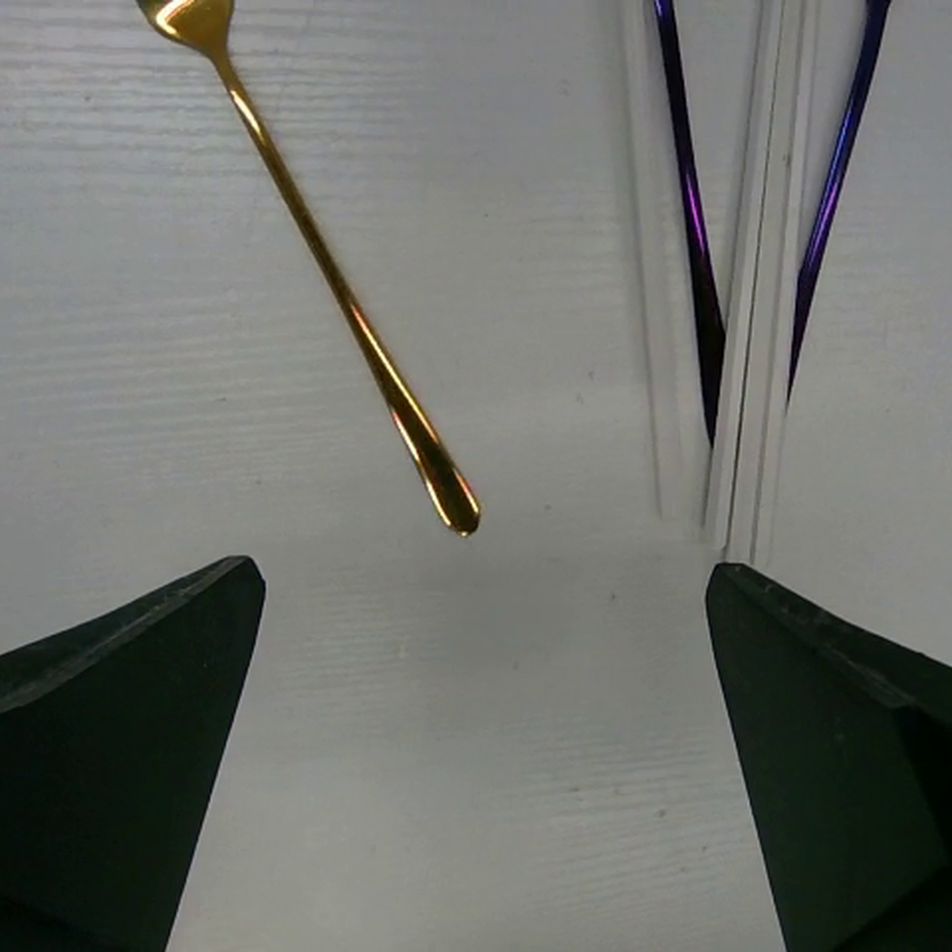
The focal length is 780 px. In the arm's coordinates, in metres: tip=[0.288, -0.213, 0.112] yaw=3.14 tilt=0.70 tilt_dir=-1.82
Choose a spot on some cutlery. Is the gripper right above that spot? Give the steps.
Cutlery: pixel (693, 258)
Going straight down, the gripper lands at: (435, 481)
Offset right in the picture: about 0.079 m
Offset up in the picture: about 0.066 m
Picture right, in the arm's axes = (cos(yaw), sin(yaw)) = (cos(3.14), sin(3.14)) = (-1.000, 0.002)
Picture up, in the arm's axes = (-sin(yaw), cos(yaw)) = (-0.002, -1.000)
Move = offset right * picture right + offset up * picture up = 0.079 * (-1.000, 0.002) + 0.066 * (-0.002, -1.000) = (-0.079, -0.066) m
Goal = tip + move = (0.288, -0.213) + (-0.079, -0.066) = (0.209, -0.279) m
Distance to move = sqrt((-0.079)^2 + (-0.066)^2) = 0.103 m
Lined up (within 0.02 m)? 0.103 >= 0.02, so no
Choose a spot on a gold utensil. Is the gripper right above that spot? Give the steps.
Gold utensil: pixel (405, 409)
Going straight down, the gripper lands at: (435, 481)
Offset right in the picture: about -0.008 m
Offset up in the picture: about 0.022 m
Picture right, in the arm's axes = (cos(yaw), sin(yaw)) = (cos(3.14), sin(3.14)) = (-1.000, 0.002)
Picture up, in the arm's axes = (-sin(yaw), cos(yaw)) = (-0.002, -1.000)
Move = offset right * picture right + offset up * picture up = -0.008 * (-1.000, 0.002) + 0.022 * (-0.002, -1.000) = (0.008, -0.022) m
Goal = tip + move = (0.288, -0.213) + (0.008, -0.022) = (0.296, -0.235) m
Distance to move = sqrt(0.008^2 + (-0.022)^2) = 0.023 m
Lined up (within 0.02 m)? 0.023 >= 0.02, so no
